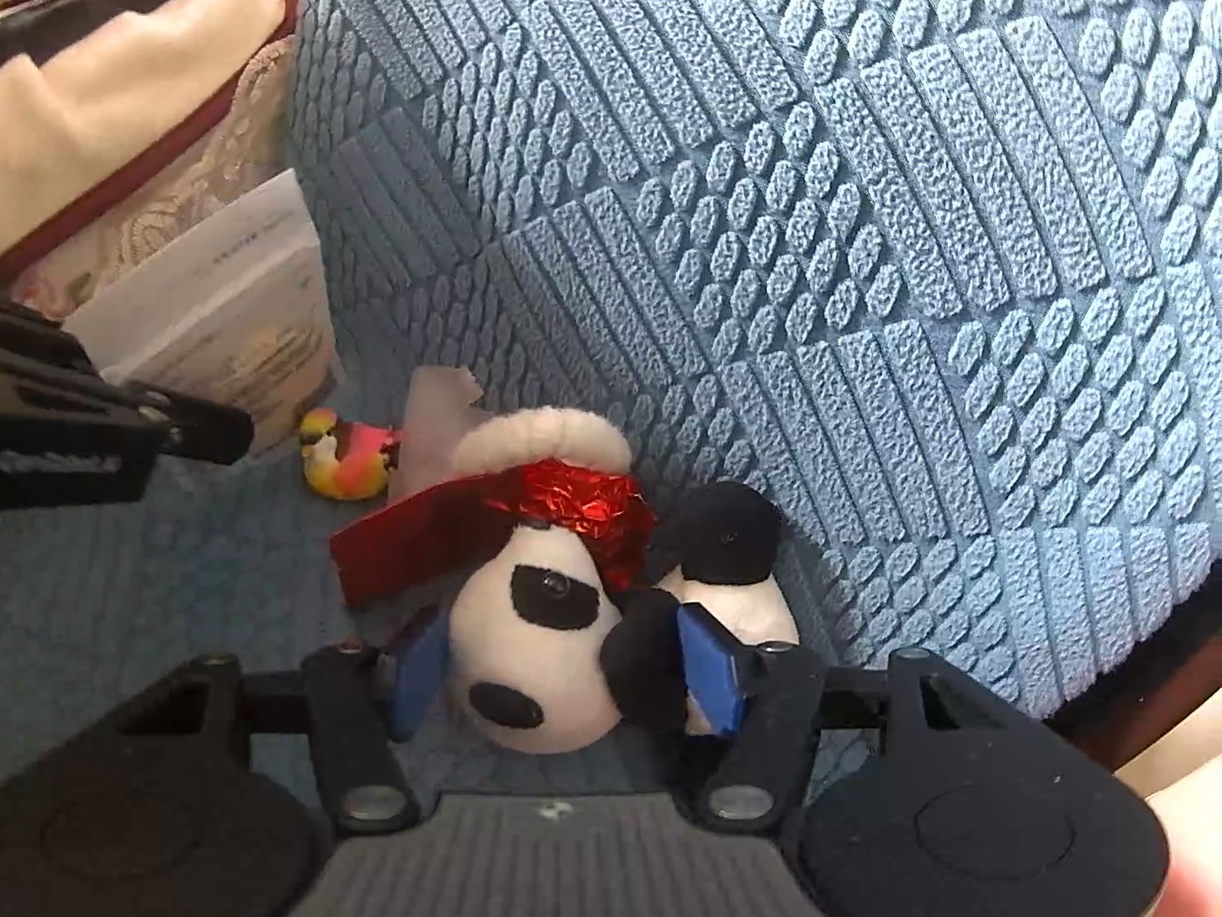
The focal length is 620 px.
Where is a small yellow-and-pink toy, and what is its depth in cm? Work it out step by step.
Position in the image: (348, 458)
Endpoints: (330, 499), (354, 422)
Apparent size = √((354 − 330)² + (499 − 422)²) = 81 px
Actual size ≈ 3.0 cm
Distance = focal length × actual size ÷ apparent size = 620 × 3.0 ÷ 81 = 23.0 cm
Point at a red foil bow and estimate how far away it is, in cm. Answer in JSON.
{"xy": [575, 500], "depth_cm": 18.0}
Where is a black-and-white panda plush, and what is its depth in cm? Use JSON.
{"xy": [542, 627], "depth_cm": 14.5}
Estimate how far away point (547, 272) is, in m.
0.191
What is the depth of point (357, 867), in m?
0.046
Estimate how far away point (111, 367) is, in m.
0.139
